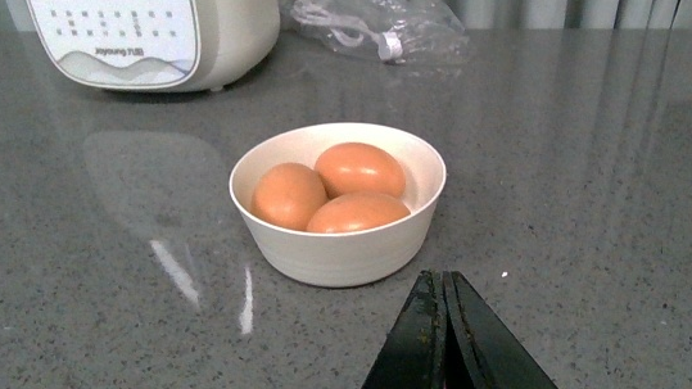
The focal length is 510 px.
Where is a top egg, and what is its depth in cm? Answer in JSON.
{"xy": [349, 167], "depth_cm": 30.3}
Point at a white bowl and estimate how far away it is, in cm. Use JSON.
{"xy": [335, 259], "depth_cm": 24.6}
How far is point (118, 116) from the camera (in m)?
0.47
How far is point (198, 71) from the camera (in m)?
0.46
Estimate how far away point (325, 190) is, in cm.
29.1
